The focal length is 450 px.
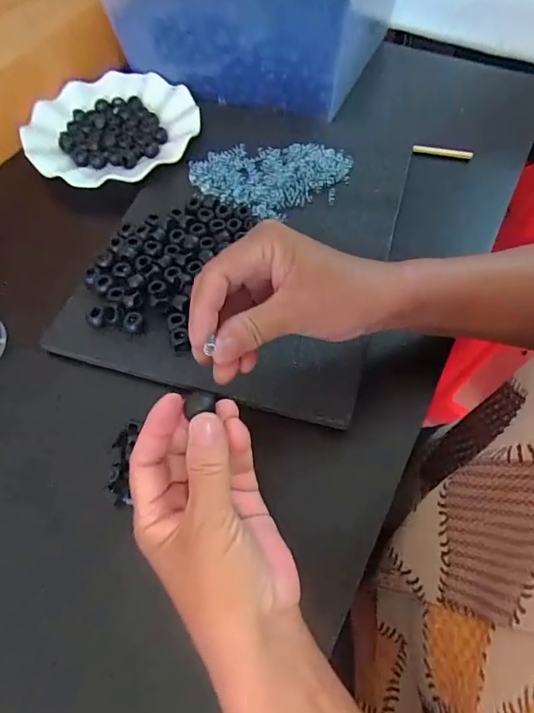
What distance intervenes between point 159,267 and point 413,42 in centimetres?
51.3

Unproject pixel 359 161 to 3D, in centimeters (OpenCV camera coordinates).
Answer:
(9.5, -20.0, 45.6)

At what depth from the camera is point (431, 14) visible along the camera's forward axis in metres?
0.714

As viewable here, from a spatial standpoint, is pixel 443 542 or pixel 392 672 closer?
pixel 443 542

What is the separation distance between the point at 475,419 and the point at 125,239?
0.325m

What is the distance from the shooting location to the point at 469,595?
0.244m

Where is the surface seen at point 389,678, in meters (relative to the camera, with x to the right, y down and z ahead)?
(0.084, 0.222, 0.308)

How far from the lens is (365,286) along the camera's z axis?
0.257 meters

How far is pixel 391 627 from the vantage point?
313mm

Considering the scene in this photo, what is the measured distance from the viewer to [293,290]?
0.811 ft

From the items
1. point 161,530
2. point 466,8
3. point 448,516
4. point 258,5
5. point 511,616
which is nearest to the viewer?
point 511,616

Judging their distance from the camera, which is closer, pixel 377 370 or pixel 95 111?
pixel 377 370

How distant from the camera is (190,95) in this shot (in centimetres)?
50.7

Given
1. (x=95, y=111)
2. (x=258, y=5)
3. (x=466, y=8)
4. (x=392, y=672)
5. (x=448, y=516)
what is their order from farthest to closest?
(x=466, y=8)
(x=95, y=111)
(x=258, y=5)
(x=392, y=672)
(x=448, y=516)

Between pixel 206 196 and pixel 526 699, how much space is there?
1.361 ft

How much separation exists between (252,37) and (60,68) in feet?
0.762

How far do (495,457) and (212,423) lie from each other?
0.153m

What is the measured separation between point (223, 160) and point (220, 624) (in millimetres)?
415

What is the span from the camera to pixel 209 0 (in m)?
0.428

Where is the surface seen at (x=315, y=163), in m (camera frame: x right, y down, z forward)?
(0.048, -0.192, 0.445)

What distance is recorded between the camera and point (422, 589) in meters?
0.282

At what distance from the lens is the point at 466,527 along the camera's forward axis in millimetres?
257

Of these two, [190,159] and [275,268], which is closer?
[275,268]
